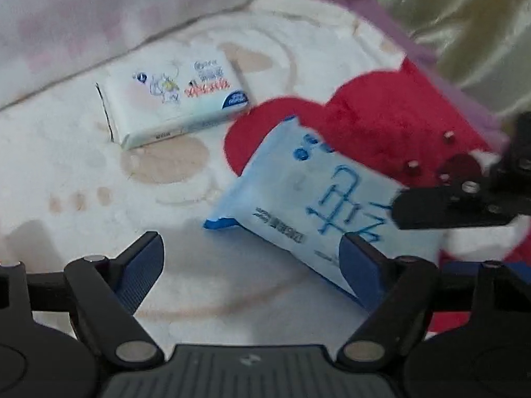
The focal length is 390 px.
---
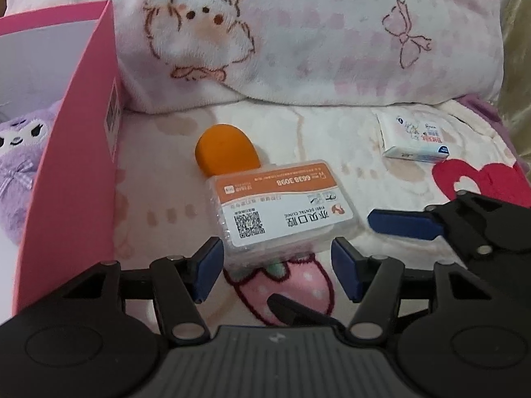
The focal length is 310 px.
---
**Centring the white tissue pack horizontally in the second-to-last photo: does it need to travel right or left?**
right

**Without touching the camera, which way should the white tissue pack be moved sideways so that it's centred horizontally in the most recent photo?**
left

